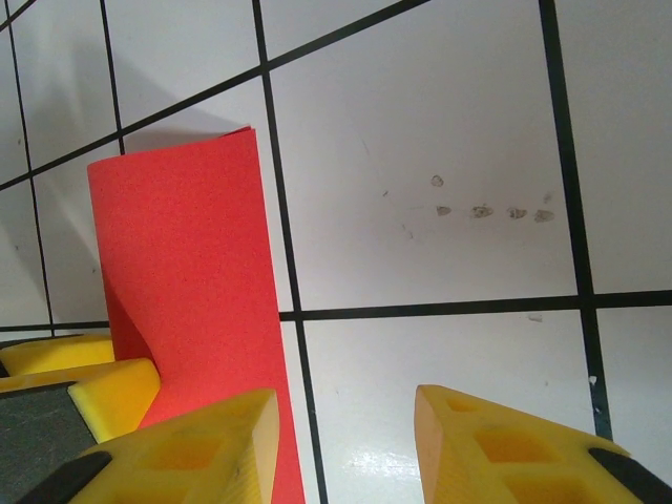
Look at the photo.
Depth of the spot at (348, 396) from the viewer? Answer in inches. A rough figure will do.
Roughly 6 inches.
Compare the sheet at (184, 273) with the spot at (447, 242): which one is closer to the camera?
That's the spot at (447, 242).
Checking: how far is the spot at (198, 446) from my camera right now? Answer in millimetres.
I'd say 70 millimetres.
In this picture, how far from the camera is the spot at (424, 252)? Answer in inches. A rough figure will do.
5 inches.
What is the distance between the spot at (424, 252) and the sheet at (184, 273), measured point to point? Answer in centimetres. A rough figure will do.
It comes to 12 centimetres.
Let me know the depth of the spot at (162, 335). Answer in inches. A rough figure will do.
The spot at (162, 335) sits about 8 inches away.
